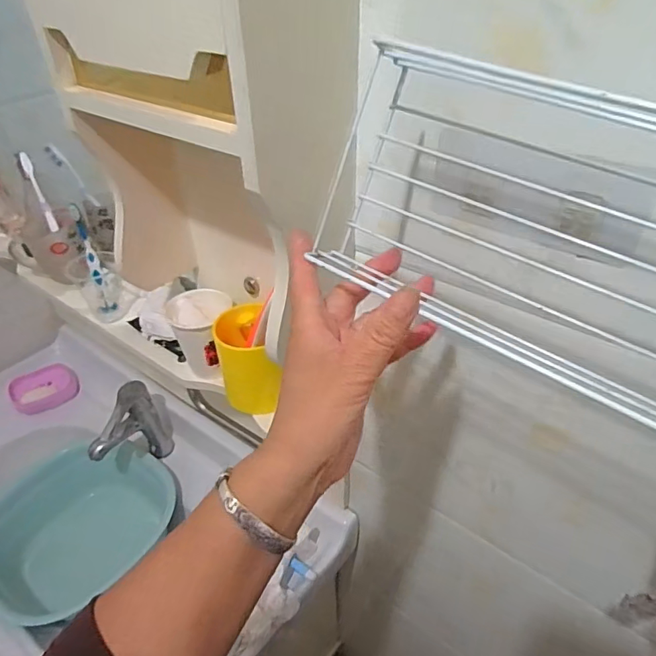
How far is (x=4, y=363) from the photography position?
104.8cm

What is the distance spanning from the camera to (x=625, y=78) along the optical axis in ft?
0.919

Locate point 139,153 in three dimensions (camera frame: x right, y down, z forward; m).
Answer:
(-0.187, -0.169, 0.516)

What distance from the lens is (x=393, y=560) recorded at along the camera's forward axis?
72.4 cm

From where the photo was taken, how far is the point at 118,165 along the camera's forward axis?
50.1 cm

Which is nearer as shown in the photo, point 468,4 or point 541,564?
point 468,4

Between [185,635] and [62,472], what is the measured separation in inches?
28.27

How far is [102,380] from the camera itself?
103.9 centimetres

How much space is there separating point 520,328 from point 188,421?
775 millimetres

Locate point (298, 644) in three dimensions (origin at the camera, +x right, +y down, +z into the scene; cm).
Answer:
(-5.3, 58.1, 87.4)

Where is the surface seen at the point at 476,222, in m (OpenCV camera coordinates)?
(0.106, -0.074, 0.378)

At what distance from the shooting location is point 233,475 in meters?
0.285

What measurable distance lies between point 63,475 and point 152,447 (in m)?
0.164

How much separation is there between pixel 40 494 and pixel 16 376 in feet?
0.915

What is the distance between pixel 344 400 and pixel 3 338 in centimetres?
103.3

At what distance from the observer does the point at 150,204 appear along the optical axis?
0.549 metres

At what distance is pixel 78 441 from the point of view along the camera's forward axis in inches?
34.19

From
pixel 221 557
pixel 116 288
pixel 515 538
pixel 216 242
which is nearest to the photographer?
pixel 221 557

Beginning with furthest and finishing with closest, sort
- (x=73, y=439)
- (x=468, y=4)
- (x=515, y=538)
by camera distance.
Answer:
(x=73, y=439)
(x=515, y=538)
(x=468, y=4)

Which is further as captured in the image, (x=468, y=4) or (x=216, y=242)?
(x=216, y=242)

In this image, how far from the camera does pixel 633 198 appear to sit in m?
0.309

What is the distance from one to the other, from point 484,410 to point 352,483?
273mm

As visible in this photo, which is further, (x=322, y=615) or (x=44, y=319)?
(x=44, y=319)
